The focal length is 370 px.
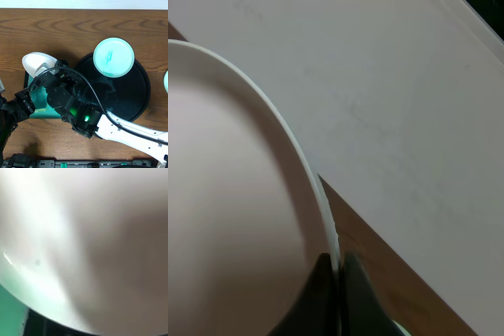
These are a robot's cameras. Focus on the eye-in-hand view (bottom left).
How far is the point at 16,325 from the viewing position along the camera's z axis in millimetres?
402

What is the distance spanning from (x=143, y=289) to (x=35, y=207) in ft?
0.273

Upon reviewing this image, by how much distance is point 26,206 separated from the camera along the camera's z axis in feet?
0.787

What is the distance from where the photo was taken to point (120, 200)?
9.17 inches

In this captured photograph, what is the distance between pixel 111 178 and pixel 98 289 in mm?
72

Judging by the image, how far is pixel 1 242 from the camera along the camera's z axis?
0.802ft

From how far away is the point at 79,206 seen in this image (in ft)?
0.786

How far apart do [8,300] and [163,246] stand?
8.71 inches

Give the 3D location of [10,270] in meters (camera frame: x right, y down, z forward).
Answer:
(-0.049, 0.012, 0.248)

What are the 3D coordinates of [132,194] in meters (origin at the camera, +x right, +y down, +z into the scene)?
(0.026, -0.034, 0.229)

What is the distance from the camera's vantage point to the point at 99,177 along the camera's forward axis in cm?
22.6

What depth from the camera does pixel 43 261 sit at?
0.253 meters

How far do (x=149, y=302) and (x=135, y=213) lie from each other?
0.178ft

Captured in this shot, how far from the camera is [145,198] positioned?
0.228 meters

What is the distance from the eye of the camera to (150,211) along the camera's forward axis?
0.231m

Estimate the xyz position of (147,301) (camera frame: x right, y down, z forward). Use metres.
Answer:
(0.036, 0.029, 0.242)
